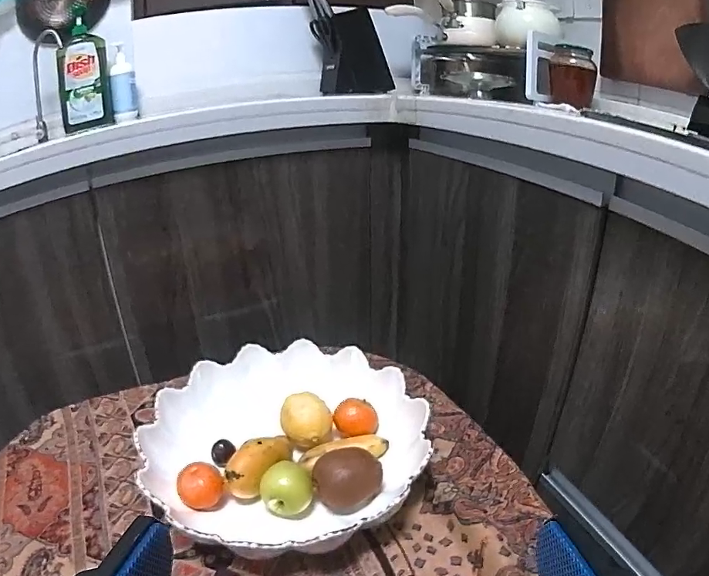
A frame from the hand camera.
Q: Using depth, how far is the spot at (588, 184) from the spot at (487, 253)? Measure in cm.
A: 17.9
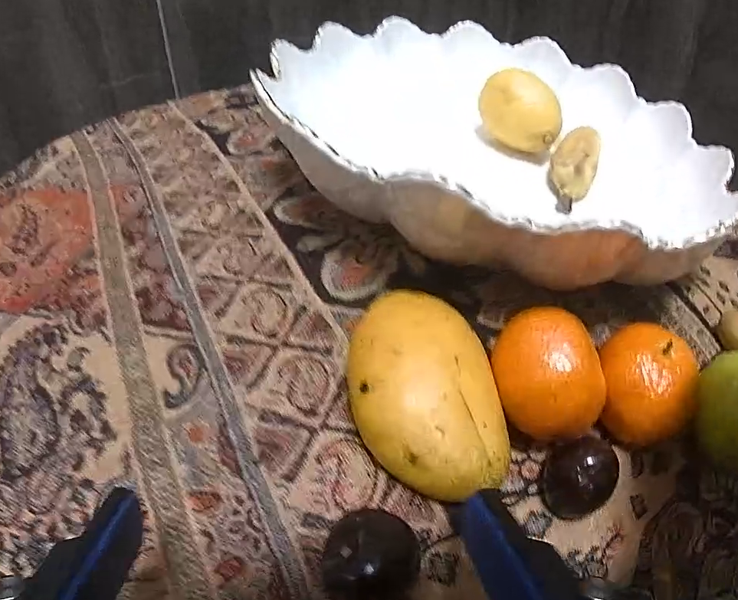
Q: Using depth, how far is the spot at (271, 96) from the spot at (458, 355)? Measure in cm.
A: 15.2
